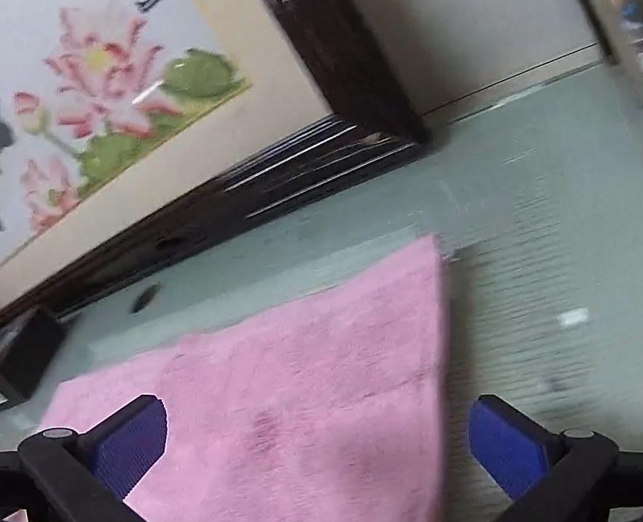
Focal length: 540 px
From the lens, the spot at pixel (491, 151) is about 30.3 cm away.
The spot at pixel (74, 89) has a depth from the camera of 41.8 cm.
The estimated depth of the spot at pixel (87, 304) from the camera is 55.7 cm.
Of the spot at pixel (305, 480) and the spot at pixel (583, 444), the more distant from the viewpoint is the spot at pixel (305, 480).
Measured from the camera, the spot at pixel (324, 40) is 31.9 cm away.
From where the picture was taken, the spot at pixel (343, 35) is about 31.4 cm away.
The spot at pixel (87, 304) and the spot at pixel (74, 89) sit about 24.5 cm from each other.
